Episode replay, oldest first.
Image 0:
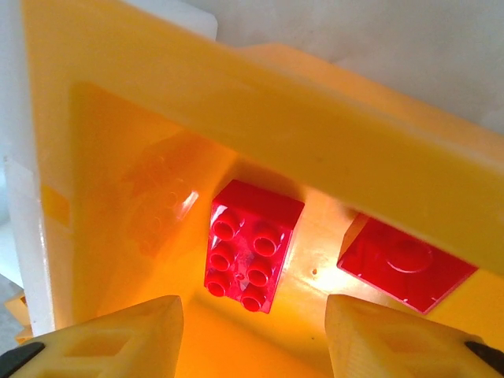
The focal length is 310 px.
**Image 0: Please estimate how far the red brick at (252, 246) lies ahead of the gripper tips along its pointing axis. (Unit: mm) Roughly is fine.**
28 mm.

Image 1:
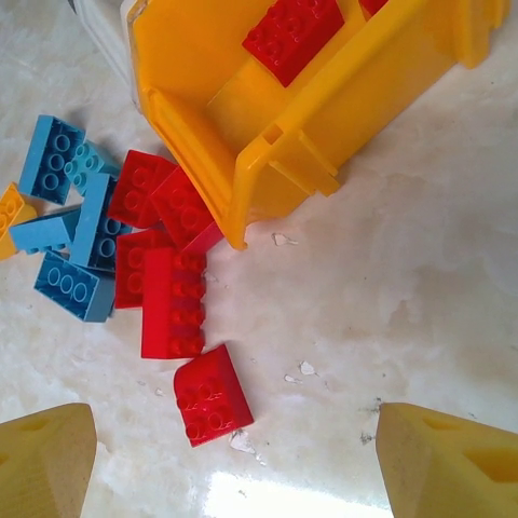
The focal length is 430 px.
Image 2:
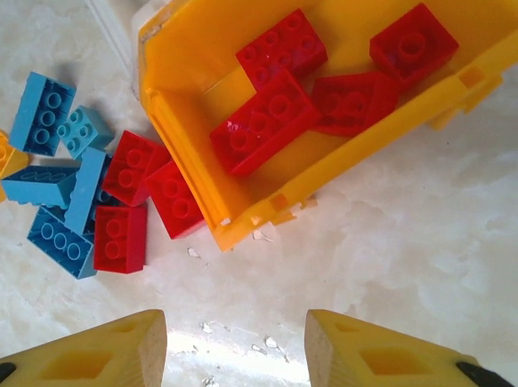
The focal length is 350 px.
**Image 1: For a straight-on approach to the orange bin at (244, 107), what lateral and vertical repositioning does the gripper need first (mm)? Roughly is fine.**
7 mm to the right and 45 mm up.

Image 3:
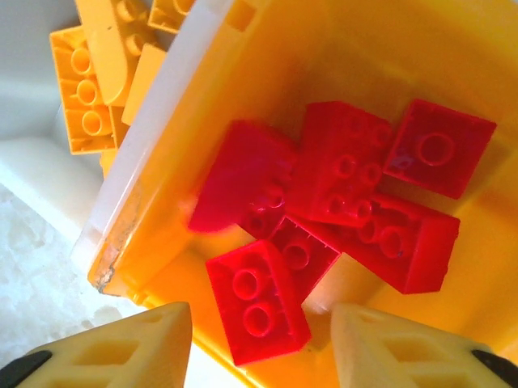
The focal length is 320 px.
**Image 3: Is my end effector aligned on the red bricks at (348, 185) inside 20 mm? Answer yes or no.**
No.

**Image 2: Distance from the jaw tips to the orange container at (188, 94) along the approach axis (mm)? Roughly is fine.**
180 mm.

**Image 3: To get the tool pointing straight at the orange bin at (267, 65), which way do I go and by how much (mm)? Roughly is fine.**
2 mm to the right and 66 mm up.

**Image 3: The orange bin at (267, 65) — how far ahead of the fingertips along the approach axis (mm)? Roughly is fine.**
47 mm.

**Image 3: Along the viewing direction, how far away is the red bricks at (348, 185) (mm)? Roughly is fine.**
129 mm.

